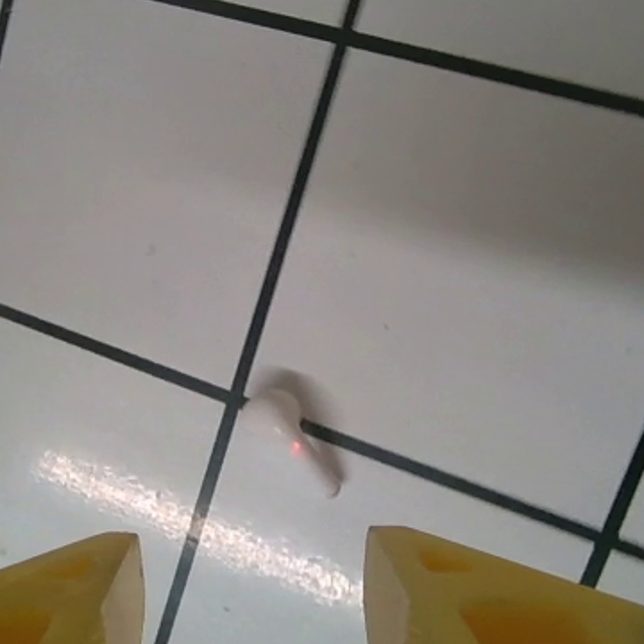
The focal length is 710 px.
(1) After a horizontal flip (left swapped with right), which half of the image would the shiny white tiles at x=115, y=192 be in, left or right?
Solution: Right.
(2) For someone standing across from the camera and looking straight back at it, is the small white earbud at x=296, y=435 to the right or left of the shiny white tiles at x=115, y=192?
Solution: Left.
